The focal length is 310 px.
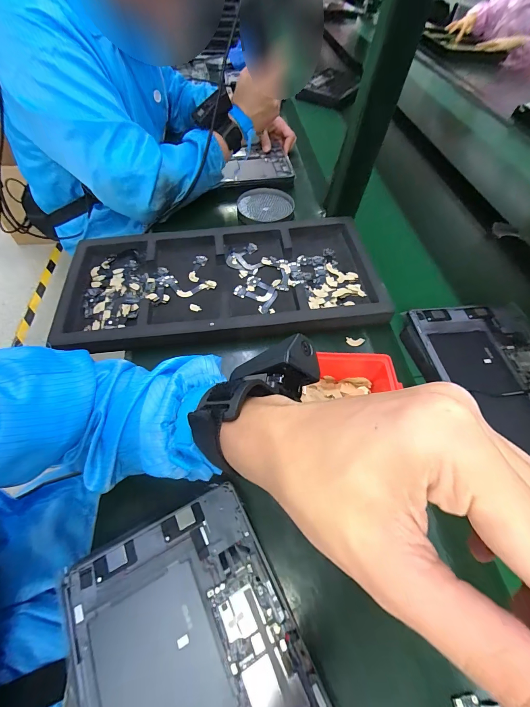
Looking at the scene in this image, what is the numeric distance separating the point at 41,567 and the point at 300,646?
0.31 meters

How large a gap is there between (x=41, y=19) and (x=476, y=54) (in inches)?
66.99

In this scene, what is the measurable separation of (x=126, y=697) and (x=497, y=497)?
32.1cm

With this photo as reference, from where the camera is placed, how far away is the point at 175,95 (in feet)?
2.31

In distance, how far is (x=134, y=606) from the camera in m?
0.28

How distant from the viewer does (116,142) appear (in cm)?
44.5

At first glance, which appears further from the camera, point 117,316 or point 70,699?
point 117,316

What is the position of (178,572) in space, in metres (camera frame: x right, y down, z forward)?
(-0.081, 0.194, 0.292)

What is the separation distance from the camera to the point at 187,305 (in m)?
0.46

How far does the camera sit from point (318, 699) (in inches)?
10.25

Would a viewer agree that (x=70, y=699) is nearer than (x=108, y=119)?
Yes

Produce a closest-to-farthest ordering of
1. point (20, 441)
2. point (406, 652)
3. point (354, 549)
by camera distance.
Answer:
point (354, 549), point (20, 441), point (406, 652)

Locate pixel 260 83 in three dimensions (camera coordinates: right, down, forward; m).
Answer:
(-0.010, -0.485, 0.505)

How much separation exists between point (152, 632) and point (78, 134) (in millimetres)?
602

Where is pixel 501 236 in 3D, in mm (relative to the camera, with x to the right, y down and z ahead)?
(460, -237, 616)

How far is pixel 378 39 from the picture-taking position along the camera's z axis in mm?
335

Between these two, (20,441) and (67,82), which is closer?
(20,441)

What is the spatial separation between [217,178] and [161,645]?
65.7cm

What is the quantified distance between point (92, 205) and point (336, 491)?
725 millimetres

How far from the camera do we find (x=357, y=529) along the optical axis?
12.0cm

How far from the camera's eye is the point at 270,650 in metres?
0.27

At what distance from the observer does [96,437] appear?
0.28m

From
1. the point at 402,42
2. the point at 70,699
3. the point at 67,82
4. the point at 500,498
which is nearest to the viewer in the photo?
the point at 500,498
